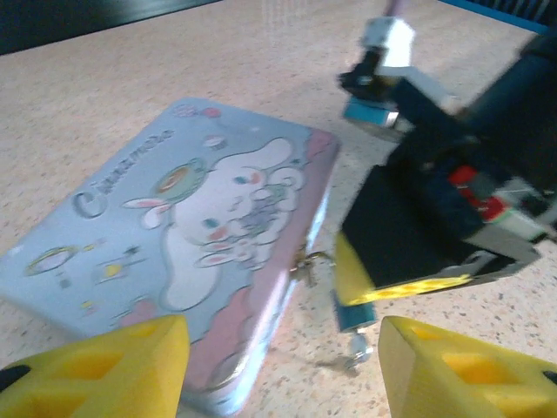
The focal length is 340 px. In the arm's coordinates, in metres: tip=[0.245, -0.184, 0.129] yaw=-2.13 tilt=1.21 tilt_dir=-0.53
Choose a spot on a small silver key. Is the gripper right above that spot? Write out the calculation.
Small silver key: at (356, 357)
Where the gripper would land: below the image
Gap right in the image: about 0.035 m
Gap up in the image: about 0.034 m
Image right, in the arm's axes = (cos(yaw), sin(yaw)) = (cos(-2.13), sin(-2.13)) = (-0.531, -0.848)
Image up, in the arm's axes = (-sin(yaw), cos(yaw)) = (0.848, -0.531)
Move = gap right * image right + gap up * image up = 0.035 * (-0.531, -0.848) + 0.034 * (0.848, -0.531) = (0.010, -0.048) m
Goal = tip + move = (0.245, -0.184) + (0.010, -0.048) = (0.255, -0.232) m
Length of the move = sqrt(0.010^2 + (-0.048)^2) = 0.049 m
Lined up (within 0.02 m)? 0.049 >= 0.02, so no
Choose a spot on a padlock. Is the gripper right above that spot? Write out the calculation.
Padlock: at (352, 311)
Where the gripper would land: below the image
Gap right in the image: about 0.032 m
Gap up in the image: about 0.045 m
Image right, in the arm's axes = (cos(yaw), sin(yaw)) = (cos(-2.13), sin(-2.13)) = (-0.531, -0.848)
Image up, in the arm's axes = (-sin(yaw), cos(yaw)) = (0.848, -0.531)
Move = gap right * image right + gap up * image up = 0.032 * (-0.531, -0.848) + 0.045 * (0.848, -0.531) = (0.021, -0.051) m
Goal = tip + move = (0.245, -0.184) + (0.021, -0.051) = (0.266, -0.235) m
Length of the move = sqrt(0.021^2 + (-0.051)^2) = 0.055 m
Lined up (within 0.02 m)? 0.055 >= 0.02, so no
